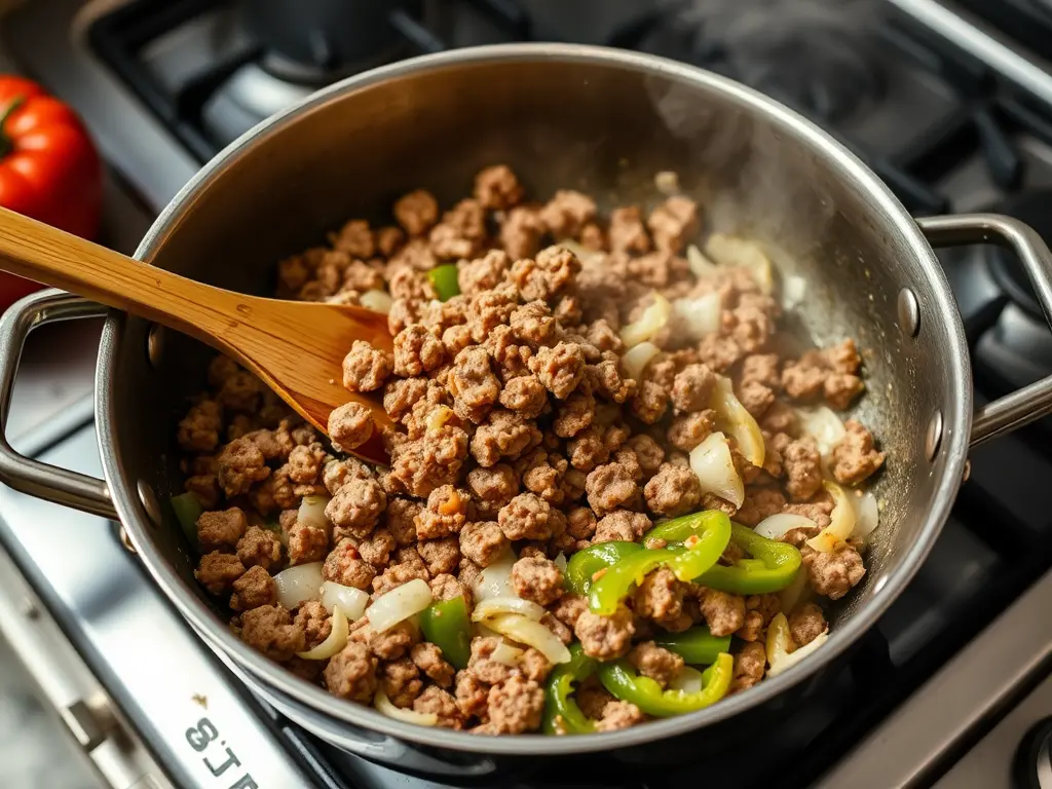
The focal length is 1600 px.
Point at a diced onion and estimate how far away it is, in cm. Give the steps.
Pixel: (530, 636)
Endpoints: (493, 616), (569, 655)
Apparent size = sqrt((569 - 493)**2 + (655 - 616)**2) = 85 px
Actual size ~ 2.6 cm
Distance from the camera = focal length * actual size / apparent size = 1600 * 2.6 / 85 = 48.9 cm
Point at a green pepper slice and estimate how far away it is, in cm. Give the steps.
Pixel: (666, 699)
Endpoints: (603, 686), (729, 688)
Apparent size = sqrt((729 - 603)**2 + (688 - 686)**2) = 126 px
Actual size ~ 3.8 cm
Distance from the camera = focal length * actual size / apparent size = 1600 * 3.8 / 126 = 48.3 cm
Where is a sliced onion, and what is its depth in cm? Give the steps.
Pixel: (738, 422)
Endpoints: (716, 380), (761, 465)
Apparent size = sqrt((761 - 716)**2 + (465 - 380)**2) = 96 px
Actual size ~ 3.2 cm
Distance from the camera = focal length * actual size / apparent size = 1600 * 3.2 / 96 = 53.3 cm
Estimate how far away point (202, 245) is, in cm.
53.4
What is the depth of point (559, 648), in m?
0.481
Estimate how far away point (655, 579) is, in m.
0.482
